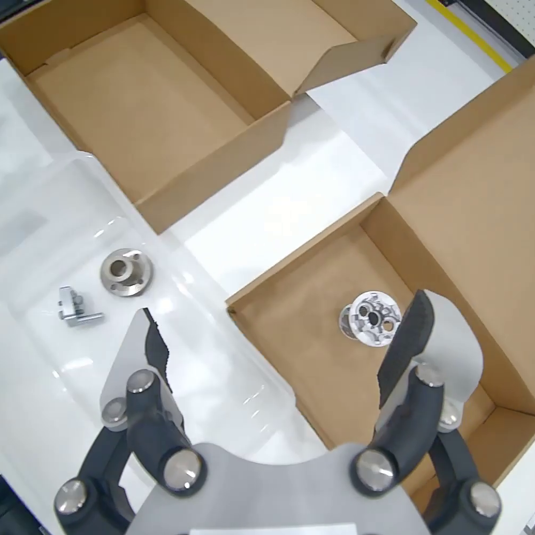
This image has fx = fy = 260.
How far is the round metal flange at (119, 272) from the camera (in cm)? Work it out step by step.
Physical span ≈ 5.4 cm
Opposite edges: (100, 272), (152, 272)
Span in the image = 152 - 100 = 52 px
Distance = focal length × physical span / span in the image = 260 × 5.4 / 52 = 27.0 cm
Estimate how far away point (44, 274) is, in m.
0.275
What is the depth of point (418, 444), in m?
0.063
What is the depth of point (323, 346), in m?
0.304
